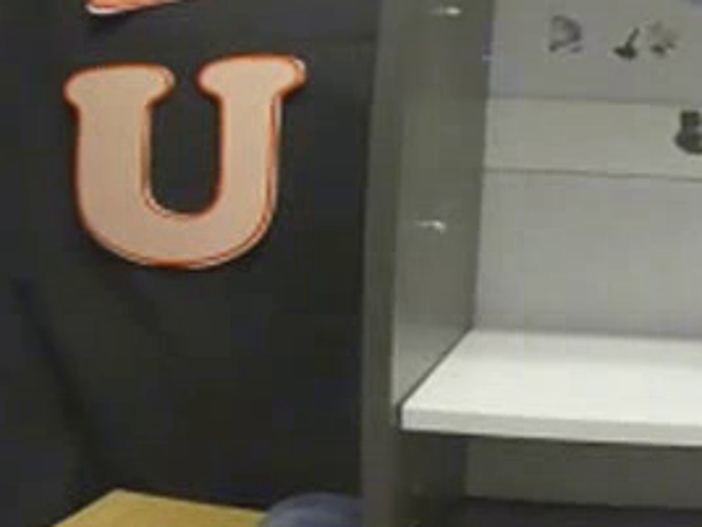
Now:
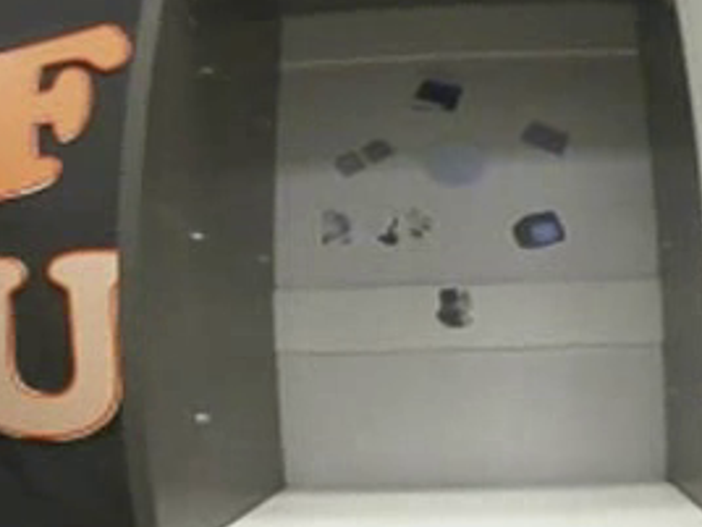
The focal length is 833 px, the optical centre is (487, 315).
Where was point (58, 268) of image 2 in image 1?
[211, 76]
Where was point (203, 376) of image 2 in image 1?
[441, 182]
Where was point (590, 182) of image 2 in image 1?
out of view
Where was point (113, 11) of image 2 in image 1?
out of view
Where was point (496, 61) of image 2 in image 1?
out of view
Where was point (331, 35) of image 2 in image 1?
out of view
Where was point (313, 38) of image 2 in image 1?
out of view
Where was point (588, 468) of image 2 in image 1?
out of view
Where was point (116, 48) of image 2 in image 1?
out of view
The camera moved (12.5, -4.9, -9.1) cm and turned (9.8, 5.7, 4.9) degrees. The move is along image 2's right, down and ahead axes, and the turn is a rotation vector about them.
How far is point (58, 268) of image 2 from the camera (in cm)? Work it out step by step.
Same point in image 1: (211, 76)
Lens distortion: too large to triangulate
Depth by eye: about 91.3 cm
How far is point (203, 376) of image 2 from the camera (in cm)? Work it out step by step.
Same point in image 1: (441, 182)
Lens distortion: too large to triangulate
Depth by eye: about 59.0 cm
